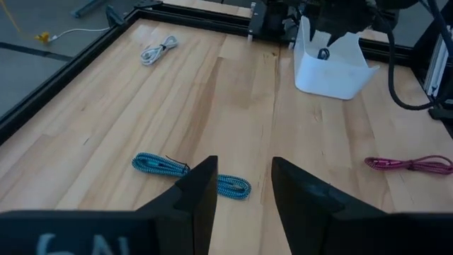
The distance from the gripper fingertips to the white bin located at (334, 77) is what? Tell me briefly.
About 15.5 inches.

